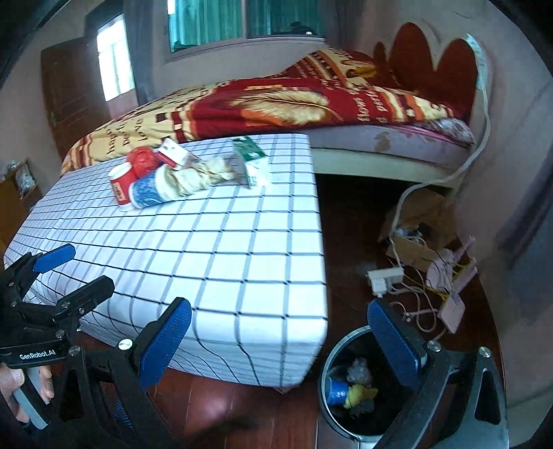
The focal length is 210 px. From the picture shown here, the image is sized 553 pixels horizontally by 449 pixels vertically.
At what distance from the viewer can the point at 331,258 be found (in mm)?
797

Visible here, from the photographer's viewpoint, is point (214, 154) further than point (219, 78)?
No

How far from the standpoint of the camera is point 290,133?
1.903 feet

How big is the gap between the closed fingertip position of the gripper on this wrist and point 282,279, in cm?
9.3

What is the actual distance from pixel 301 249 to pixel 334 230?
0.689 meters

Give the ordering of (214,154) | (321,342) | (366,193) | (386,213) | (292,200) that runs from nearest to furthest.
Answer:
(321,342), (292,200), (214,154), (386,213), (366,193)

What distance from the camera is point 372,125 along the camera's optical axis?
55.4 centimetres

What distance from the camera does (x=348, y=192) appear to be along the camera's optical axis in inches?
43.31

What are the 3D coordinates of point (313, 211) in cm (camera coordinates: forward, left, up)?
(29.7, -5.0, 3.9)

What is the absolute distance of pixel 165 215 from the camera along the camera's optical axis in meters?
0.319

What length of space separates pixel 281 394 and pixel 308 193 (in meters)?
0.521

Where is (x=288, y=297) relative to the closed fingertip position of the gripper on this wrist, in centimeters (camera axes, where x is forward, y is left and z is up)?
(7.7, -0.9, -2.3)

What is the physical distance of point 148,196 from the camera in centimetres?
30.7

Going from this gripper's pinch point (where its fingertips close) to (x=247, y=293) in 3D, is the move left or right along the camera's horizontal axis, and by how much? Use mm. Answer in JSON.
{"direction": "left", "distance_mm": 33}

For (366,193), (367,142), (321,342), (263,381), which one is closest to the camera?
(321,342)

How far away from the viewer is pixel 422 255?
676mm

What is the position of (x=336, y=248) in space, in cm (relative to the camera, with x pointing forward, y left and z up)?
(82.9, -23.3, -3.9)

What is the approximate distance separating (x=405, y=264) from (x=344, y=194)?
518 millimetres

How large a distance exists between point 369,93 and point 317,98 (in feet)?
0.628

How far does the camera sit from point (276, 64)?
4.733 ft

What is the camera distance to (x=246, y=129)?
57.0 centimetres

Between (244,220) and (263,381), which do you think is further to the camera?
(263,381)

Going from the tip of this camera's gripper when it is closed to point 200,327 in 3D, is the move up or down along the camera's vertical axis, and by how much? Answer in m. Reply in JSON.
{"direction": "down", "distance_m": 0.055}

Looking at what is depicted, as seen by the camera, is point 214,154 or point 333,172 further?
point 333,172

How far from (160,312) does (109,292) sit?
0.285ft

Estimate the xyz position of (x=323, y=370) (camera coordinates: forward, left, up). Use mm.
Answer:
(317, -80, -232)

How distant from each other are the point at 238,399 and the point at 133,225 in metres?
0.514
